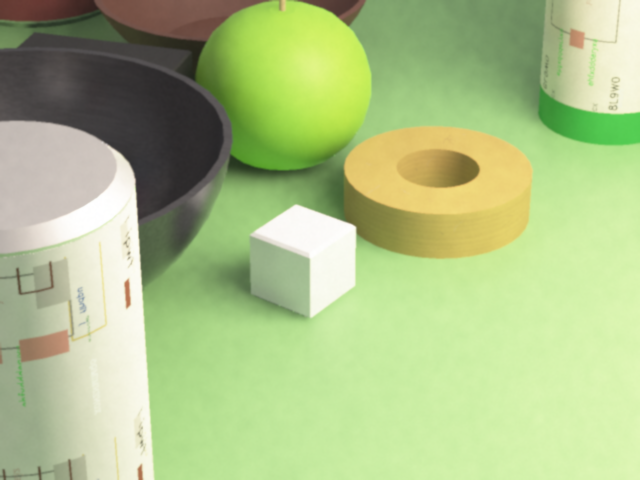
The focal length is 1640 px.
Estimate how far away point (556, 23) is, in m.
0.677
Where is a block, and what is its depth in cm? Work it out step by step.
Location: (302, 260)
Endpoints: (250, 242), (354, 280)
Size in the image = sqrt((354 - 250)^2 + (280 - 242)^2) = 111 px
Real size: about 4.1 cm
Depth = focal length * real size / size in the image = 1640 * 4.1 / 111 = 60.6 cm
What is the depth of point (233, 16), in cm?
65.2
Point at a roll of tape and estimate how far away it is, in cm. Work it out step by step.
Location: (437, 212)
Endpoints: (344, 192), (530, 192)
Size in the image = 530 - 344 = 186 px
Real size: about 7.0 cm
Depth = focal length * real size / size in the image = 1640 * 7.0 / 186 = 61.7 cm
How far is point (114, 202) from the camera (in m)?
0.399
